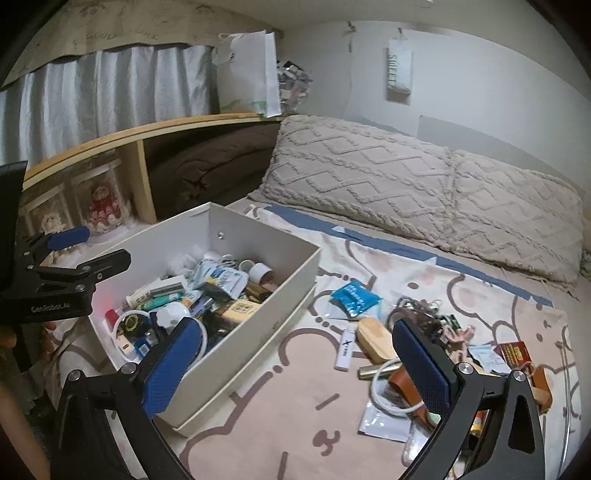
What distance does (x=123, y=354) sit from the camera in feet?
0.77

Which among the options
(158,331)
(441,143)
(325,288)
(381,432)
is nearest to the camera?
(381,432)

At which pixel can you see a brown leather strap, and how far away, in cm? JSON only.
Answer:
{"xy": [405, 384], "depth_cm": 22.4}

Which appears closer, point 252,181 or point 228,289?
point 228,289

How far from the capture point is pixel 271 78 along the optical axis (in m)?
0.68

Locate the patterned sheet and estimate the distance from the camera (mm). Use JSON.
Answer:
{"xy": [296, 425], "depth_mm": 216}

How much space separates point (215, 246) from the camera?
48.6 centimetres

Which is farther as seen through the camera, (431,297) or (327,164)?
(327,164)

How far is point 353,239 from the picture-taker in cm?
58.0

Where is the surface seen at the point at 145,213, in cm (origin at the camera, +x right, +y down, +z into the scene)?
(-44.3, -12.2, 55.6)

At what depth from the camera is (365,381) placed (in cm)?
26.8

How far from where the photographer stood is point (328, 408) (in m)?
0.24

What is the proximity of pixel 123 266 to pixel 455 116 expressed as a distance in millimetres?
1312

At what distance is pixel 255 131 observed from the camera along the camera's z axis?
0.73m

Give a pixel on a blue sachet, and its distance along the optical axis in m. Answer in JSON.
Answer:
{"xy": [355, 297], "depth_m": 0.376}

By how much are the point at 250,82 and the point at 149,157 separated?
1.528 feet

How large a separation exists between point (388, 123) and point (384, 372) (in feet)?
3.82

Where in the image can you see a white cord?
[384,404]

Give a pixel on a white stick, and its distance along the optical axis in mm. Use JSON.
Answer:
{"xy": [345, 349], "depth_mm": 310}

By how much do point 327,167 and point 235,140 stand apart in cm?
31.2

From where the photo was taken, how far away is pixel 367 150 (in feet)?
2.23

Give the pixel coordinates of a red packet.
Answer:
(515, 353)

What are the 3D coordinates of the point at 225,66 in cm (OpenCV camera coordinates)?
(-28.7, -76.0, 65.3)
